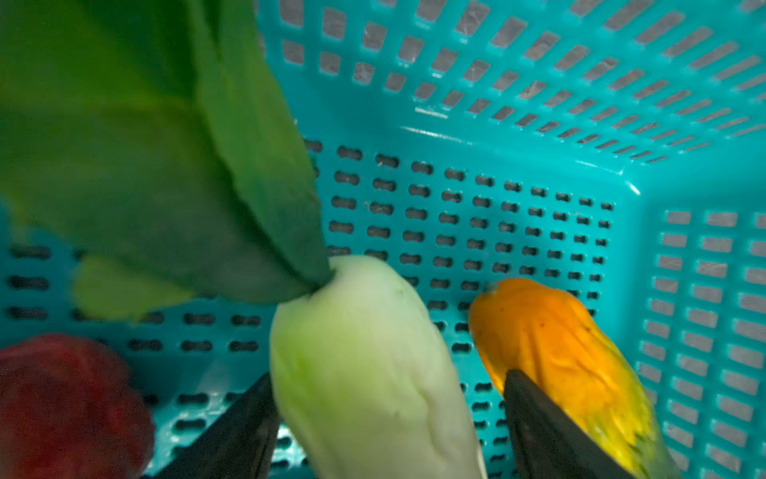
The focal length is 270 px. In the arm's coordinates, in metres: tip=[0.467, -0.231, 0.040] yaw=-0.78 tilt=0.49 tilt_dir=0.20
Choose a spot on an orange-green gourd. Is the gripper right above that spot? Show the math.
Orange-green gourd: pixel (536, 331)
Spot straight below the gripper: (385, 391)
Offset right in the picture ≈ 0.048 m
Offset up in the picture ≈ 0.020 m
Picture right, in the arm's axes = (cos(yaw), sin(yaw)) = (cos(-0.78), sin(-0.78)) = (0.711, -0.703)
Picture up, in the arm's axes = (-sin(yaw), cos(yaw)) = (0.703, 0.711)
Move = offset right * picture right + offset up * picture up = 0.048 * (0.711, -0.703) + 0.020 * (0.703, 0.711) = (0.048, -0.020) m
Target = tip + move = (0.467, -0.231) + (0.048, -0.020) = (0.515, -0.251) m
Distance to move = sqrt(0.048^2 + (-0.020)^2) = 0.052 m
Lined up (within 0.02 m)? 0.052 >= 0.02, so no
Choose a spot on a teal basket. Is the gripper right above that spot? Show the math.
Teal basket: pixel (541, 140)
Spot straight below the gripper: (385, 391)
Offset right in the picture ≈ 0.071 m
Offset up in the picture ≈ 0.087 m
Picture right, in the arm's axes = (cos(yaw), sin(yaw)) = (cos(-0.78), sin(-0.78)) = (0.711, -0.703)
Picture up, in the arm's axes = (-sin(yaw), cos(yaw)) = (0.703, 0.711)
Move = offset right * picture right + offset up * picture up = 0.071 * (0.711, -0.703) + 0.087 * (0.703, 0.711) = (0.112, 0.012) m
Target = tip + move = (0.467, -0.231) + (0.112, 0.012) = (0.579, -0.219) m
Distance to move = sqrt(0.112^2 + 0.012^2) = 0.113 m
Lined up (within 0.02 m)? 0.113 >= 0.02, so no
